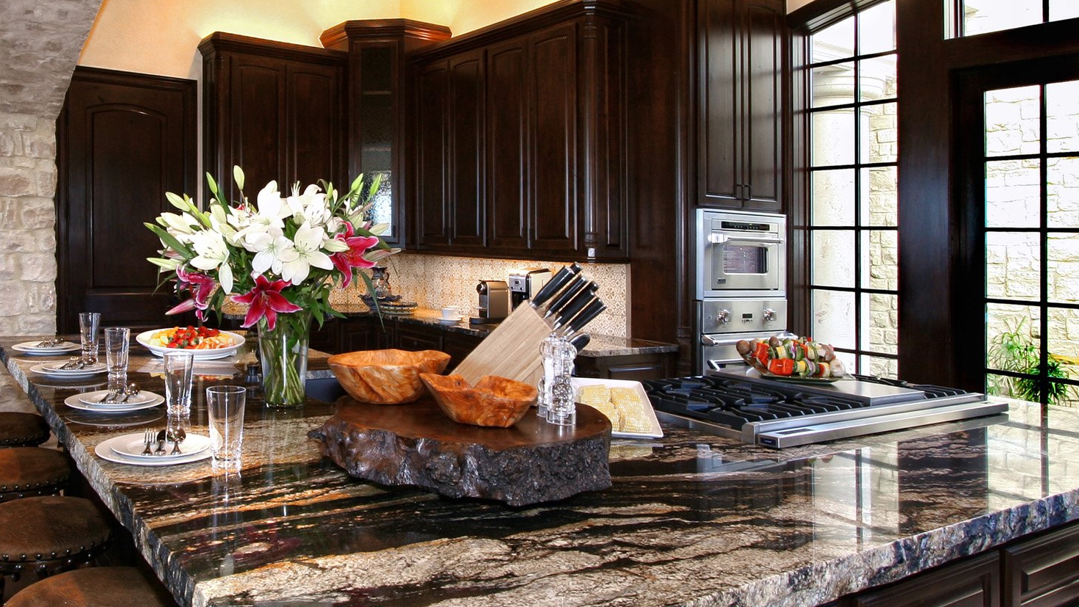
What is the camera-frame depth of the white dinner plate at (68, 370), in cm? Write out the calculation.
Edges: (30, 371), (106, 366)
Real size parallel to the image plane ~ 23.1 cm
Size in pixels = sqrt((106 - 30)**2 + (371 - 366)**2) = 76 px
Focal length ~ 870 px
Depth = focal length * real size / size in pixels = 870 * 23.1 / 76 = 264.4 cm
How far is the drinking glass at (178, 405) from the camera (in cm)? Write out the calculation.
Edges: (176, 350), (176, 447)
Real size parallel to the image plane ~ 19.2 cm
Size in pixels = 447 - 350 = 97 px
Depth = focal length * real size / size in pixels = 870 * 19.2 / 97 = 172.2 cm
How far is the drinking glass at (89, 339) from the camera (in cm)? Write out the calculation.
Edges: (89, 312), (89, 366)
Real size parallel to the image plane ~ 17.7 cm
Size in pixels = 366 - 312 = 54 px
Depth = focal length * real size / size in pixels = 870 * 17.7 / 54 = 285.2 cm
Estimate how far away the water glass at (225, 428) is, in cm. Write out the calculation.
Edges: (225, 385), (225, 470)
Real size parallel to the image plane ~ 15.6 cm
Size in pixels = 470 - 385 = 85 px
Depth = focal length * real size / size in pixels = 870 * 15.6 / 85 = 159.7 cm
